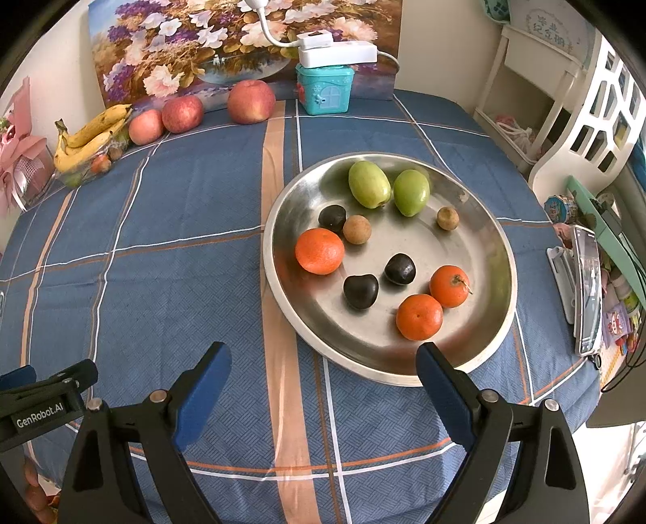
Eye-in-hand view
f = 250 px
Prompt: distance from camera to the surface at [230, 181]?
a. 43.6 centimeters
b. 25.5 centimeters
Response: b

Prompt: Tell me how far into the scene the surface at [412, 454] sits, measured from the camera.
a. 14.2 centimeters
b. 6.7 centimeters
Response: a

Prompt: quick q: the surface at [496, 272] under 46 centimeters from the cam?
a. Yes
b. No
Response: a

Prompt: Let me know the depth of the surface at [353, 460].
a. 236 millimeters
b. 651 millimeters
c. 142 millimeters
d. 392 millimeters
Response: c

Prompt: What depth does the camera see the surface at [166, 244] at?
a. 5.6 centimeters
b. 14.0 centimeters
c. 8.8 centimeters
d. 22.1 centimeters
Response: d

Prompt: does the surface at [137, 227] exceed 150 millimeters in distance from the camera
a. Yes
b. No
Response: a

